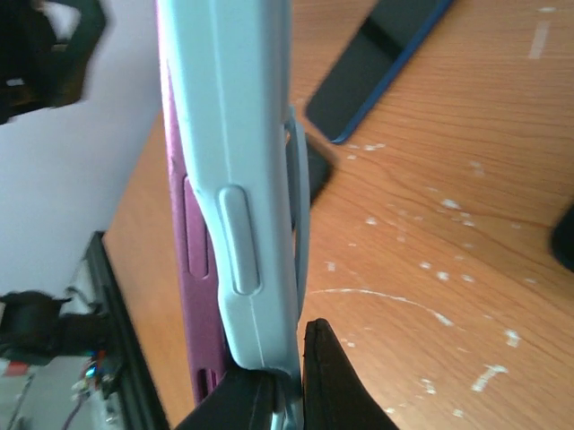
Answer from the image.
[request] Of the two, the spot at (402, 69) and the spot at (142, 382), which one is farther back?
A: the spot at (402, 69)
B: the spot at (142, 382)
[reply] B
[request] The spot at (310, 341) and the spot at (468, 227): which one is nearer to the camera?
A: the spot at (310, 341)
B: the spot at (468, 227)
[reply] A
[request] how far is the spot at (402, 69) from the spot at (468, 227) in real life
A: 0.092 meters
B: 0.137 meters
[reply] B
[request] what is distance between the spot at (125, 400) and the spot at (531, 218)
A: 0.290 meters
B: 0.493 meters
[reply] B
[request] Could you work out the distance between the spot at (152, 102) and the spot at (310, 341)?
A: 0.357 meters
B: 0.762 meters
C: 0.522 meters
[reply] B
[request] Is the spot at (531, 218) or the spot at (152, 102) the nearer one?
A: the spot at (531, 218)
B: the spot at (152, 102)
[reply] A
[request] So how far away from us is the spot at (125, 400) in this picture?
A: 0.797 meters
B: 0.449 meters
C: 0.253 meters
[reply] B
